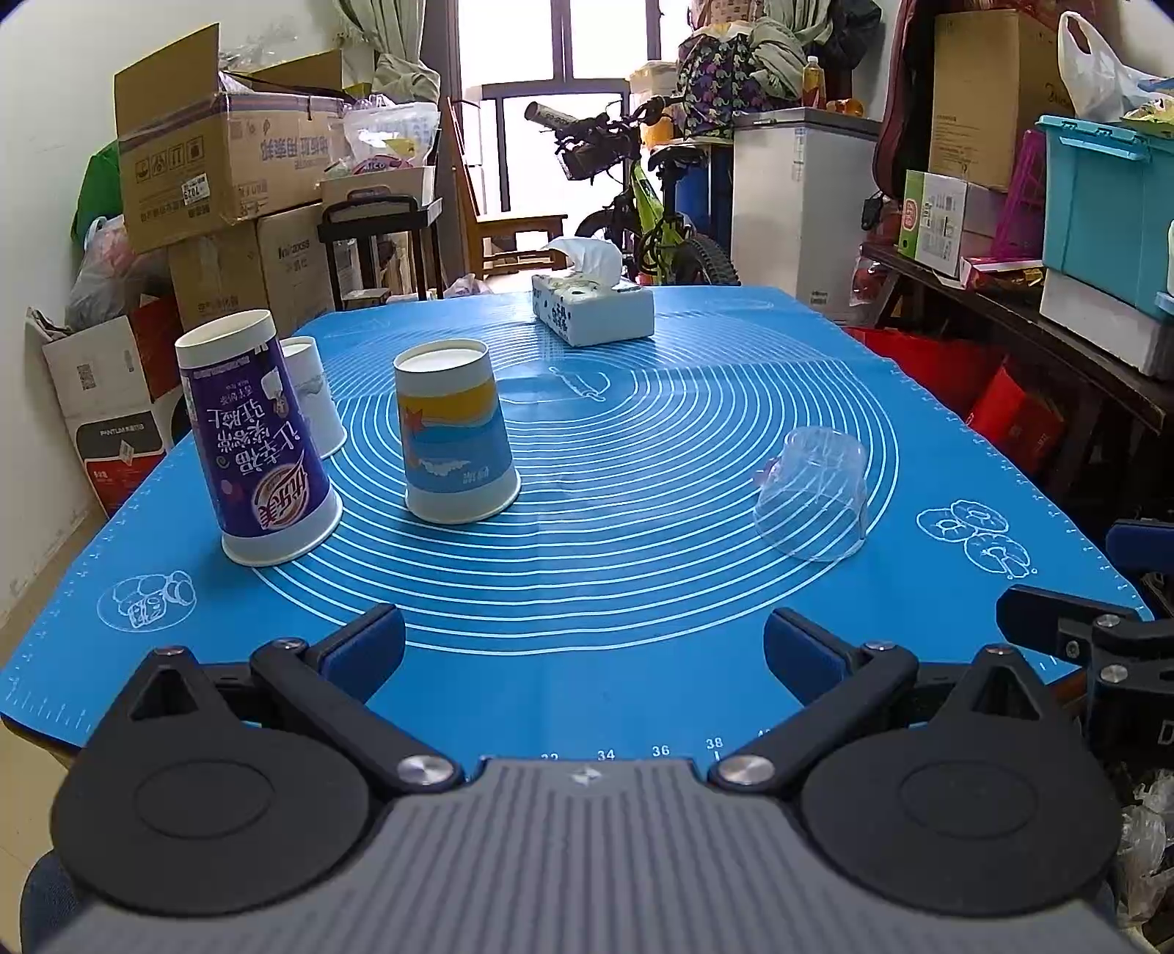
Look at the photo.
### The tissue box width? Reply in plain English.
The span of the tissue box from edge to edge is 2.4 inches.

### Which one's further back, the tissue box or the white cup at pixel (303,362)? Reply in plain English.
Measured from the camera, the farther of the tissue box and the white cup at pixel (303,362) is the tissue box.

